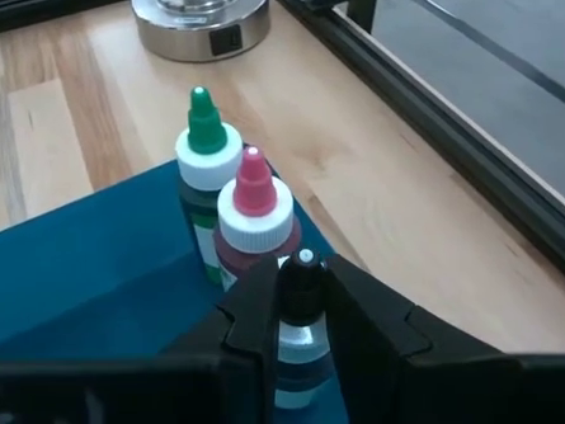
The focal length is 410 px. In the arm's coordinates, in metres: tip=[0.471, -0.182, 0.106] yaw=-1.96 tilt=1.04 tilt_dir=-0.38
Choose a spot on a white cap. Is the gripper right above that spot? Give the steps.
White cap: pixel (304, 340)
Spot straight below the gripper: (299, 268)
Offset right in the image: about 0.002 m
Offset up in the image: about -0.014 m
Image right, in the arm's axes = (cos(yaw), sin(yaw)) = (cos(-1.96), sin(-1.96)) = (-0.379, -0.925)
Image up, in the arm's axes = (-sin(yaw), cos(yaw)) = (0.925, -0.379)
Move = offset right * image right + offset up * image up = 0.002 * (-0.379, -0.925) + (-0.014) * (0.925, -0.379) = (-0.014, 0.003) m
Target = tip + move = (0.471, -0.182) + (-0.014, 0.003) = (0.457, -0.179) m
Distance to move = sqrt((-0.014)^2 + 0.003^2) = 0.014 m
Lined up (within 0.02 m)? 0.014 < 0.02, so yes
